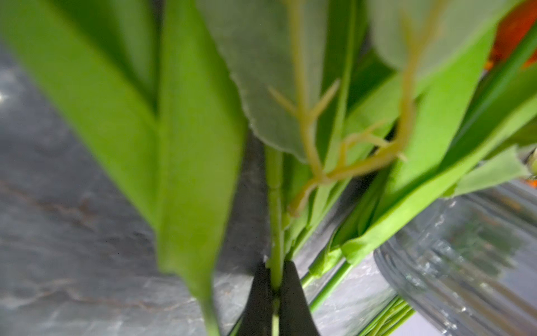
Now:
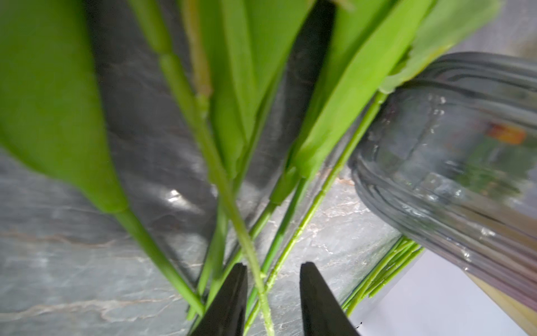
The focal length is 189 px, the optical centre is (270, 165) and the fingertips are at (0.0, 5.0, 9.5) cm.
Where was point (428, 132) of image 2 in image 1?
[432, 226]
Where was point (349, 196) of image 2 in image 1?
[365, 261]
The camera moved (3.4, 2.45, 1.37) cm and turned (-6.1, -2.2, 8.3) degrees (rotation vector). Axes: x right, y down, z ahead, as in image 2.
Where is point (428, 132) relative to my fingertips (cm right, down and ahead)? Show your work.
In image 1: (432, 226)
Lens distortion: small, but non-square pixels can throw off triangulation
Depth by eye ≈ 9.0 cm
Right of the camera = (x - centre x) · depth / focal length = (428 - 270) · 9.0 / 189 = 7.5 cm
Down from the camera = (y - centre y) · depth / focal length = (132 - 165) · 9.0 / 189 = -1.6 cm
From the fingertips = (right, down, depth) - fingertips = (7.5, -1.6, 9.0) - (0.0, 5.0, 9.5) = (7.5, -6.6, -0.5) cm
Between the fingers? no
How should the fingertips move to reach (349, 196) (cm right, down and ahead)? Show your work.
In image 1: (365, 261)
Lens distortion: small
Without the rotation = (365, 261) rotated by (6.1, 2.2, -8.3) degrees = (381, 224)
Shift in x = 381 - 349 = 32 px
Pixels from centre = 381 - 270 = 111 px
Depth = (focal length · move right - pixels from centre · move ahead) / shift = (189 · 3.4 - 111 · 1.37) / 32 = (642.6 - 152.07) / 32 = 490.53 / 32 = 15.3 cm
Right of the camera ≈ 6.4 cm
Down from the camera ≈ 2.3 cm
From the fingertips = (right, down, depth) - fingertips = (6.4, 2.3, 15.3) - (0.0, 5.0, 9.5) = (6.4, -2.7, 5.8) cm
Between the fingers? no
